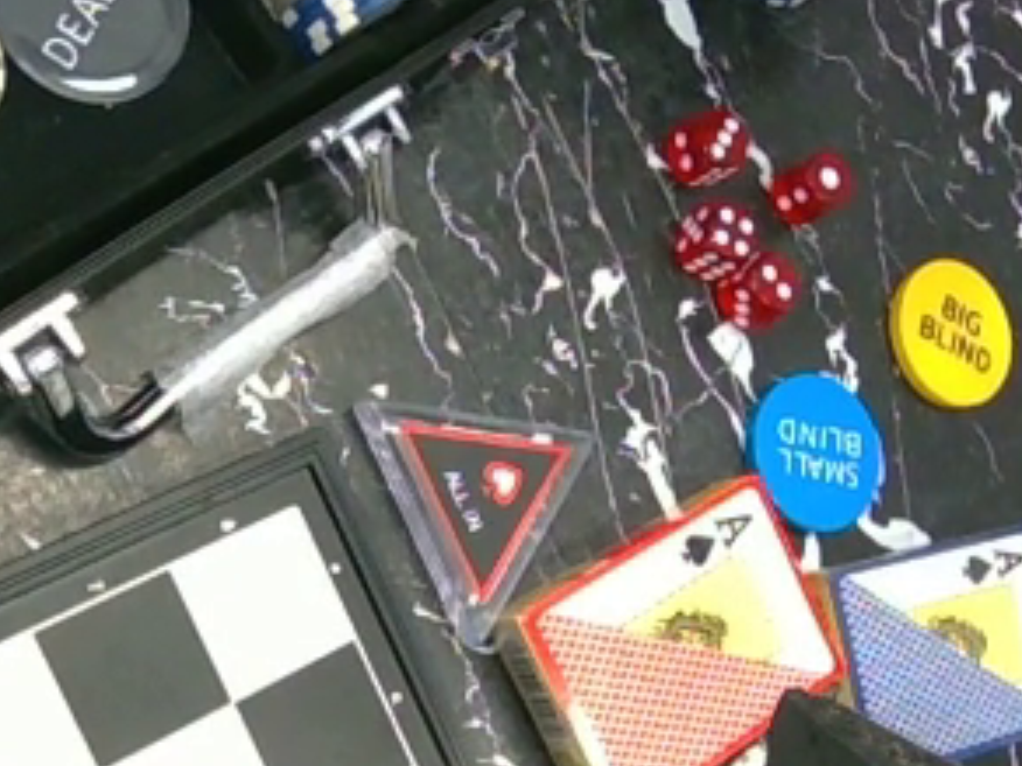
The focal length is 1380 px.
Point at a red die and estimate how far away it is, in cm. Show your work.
Position in the image: (708, 145)
Edges: (667, 161), (747, 135)
Size in pixels = sqrt((747 - 667)**2 + (161 - 135)**2) = 84 px
True size ~ 2.5 cm
Distance from the camera = focal length * true size / size in pixels = 1380 * 2.5 / 84 = 41.1 cm
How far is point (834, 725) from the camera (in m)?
0.129
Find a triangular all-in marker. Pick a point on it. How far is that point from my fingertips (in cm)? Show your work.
Where the fingertips would meet: at (366, 724), depth ~ 14.9 cm
Triangular all-in marker: at (474, 484), depth ~ 37.1 cm
Forward = object depth - fingertip depth = 37.1 - 14.9 = 22.2 cm
Right of the fingertips ~ 2.6 cm
Down from the fingertips ~ -3.8 cm
Straight-line distance = sqrt(forward**2 + right**2 + down**2) = sqrt(22.2**2 + 2.6**2 + (-3.8)**2) = 22.7 cm
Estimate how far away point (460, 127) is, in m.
0.394
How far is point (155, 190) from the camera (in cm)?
31.1
